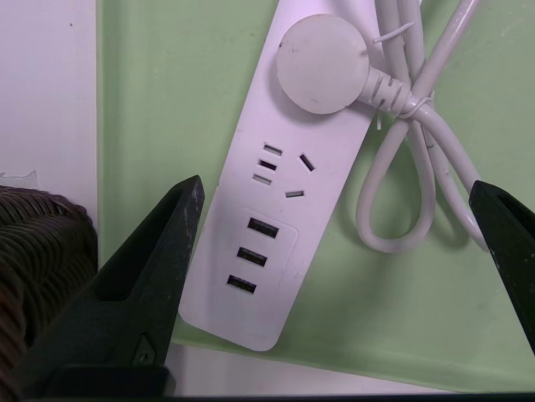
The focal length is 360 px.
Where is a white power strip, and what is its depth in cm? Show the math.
Position in the image: (292, 152)
Edges: (230, 148), (343, 186)
Span in the image = sqrt((343 - 230)^2 + (186 - 148)^2) = 119 px
Physical span ≈ 4.9 cm
Depth = focal length * physical span / span in the image = 360 * 4.9 / 119 = 14.8 cm
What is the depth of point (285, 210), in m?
0.15
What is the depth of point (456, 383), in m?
0.20
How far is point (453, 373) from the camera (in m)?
0.19
